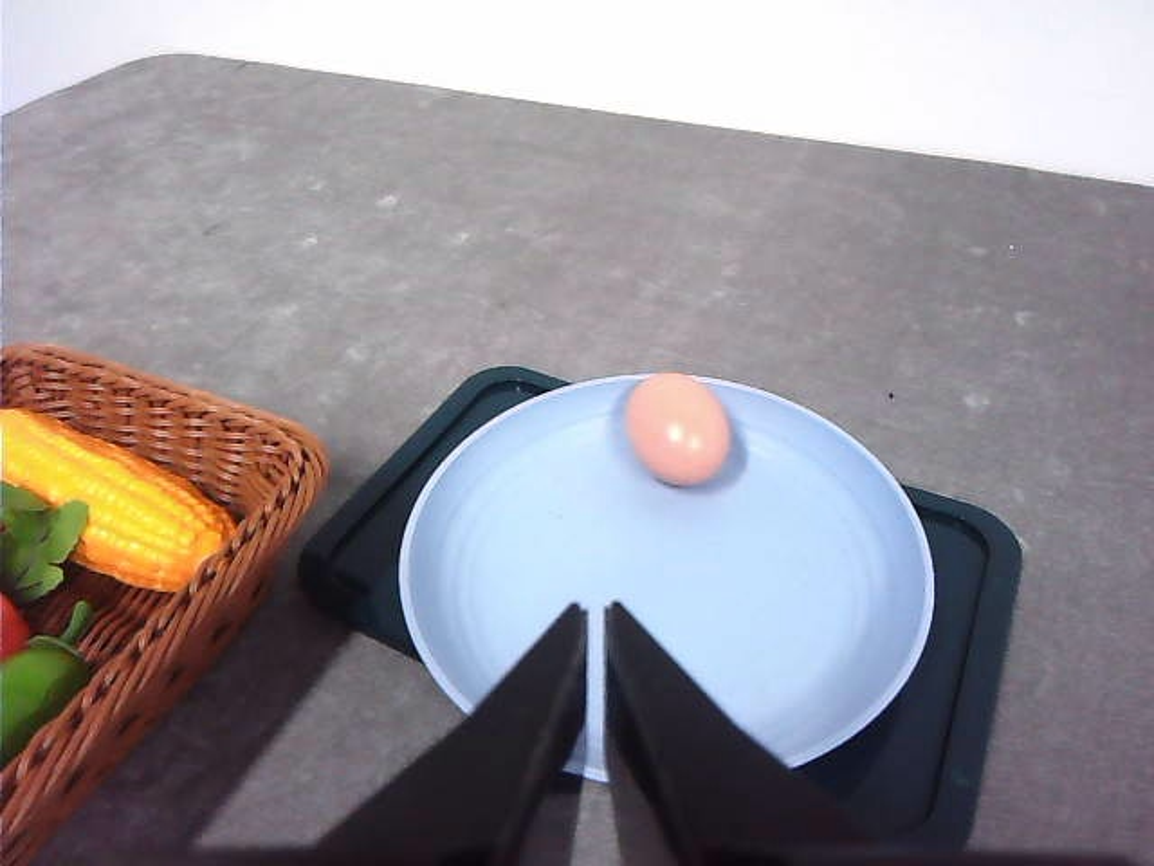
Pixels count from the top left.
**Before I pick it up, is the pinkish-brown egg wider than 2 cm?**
yes

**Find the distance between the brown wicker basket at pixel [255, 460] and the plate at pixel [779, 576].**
21.4 cm

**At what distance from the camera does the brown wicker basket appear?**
About 32.6 cm.

